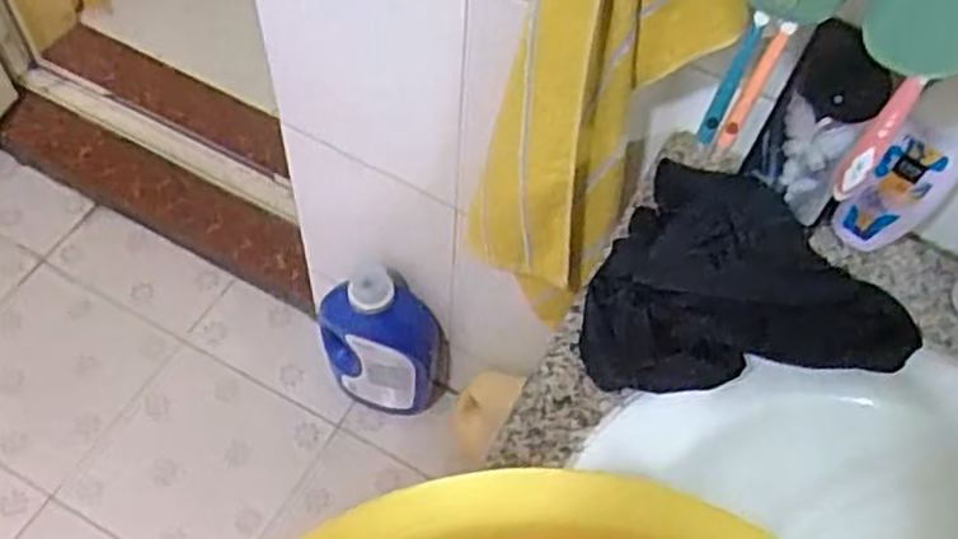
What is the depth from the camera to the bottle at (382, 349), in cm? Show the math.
Opposite edges: (383, 265), (383, 411)
Physical size parallel to the image plane ≈ 21.3 cm
Apparent size = 411 - 265 = 146 px
Focal length ≈ 890 px
Depth = focal length · physical size / apparent size = 890 · 21.3 / 146 = 129.8 cm
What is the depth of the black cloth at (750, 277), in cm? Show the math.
Opposite edges: (578, 341), (922, 338)
Physical size parallel to the image plane ≈ 25.6 cm
Apparent size = √((922 - 578)² + (341 - 338)²) = 344 px
Depth = focal length · physical size / apparent size = 890 · 25.6 / 344 = 66.2 cm
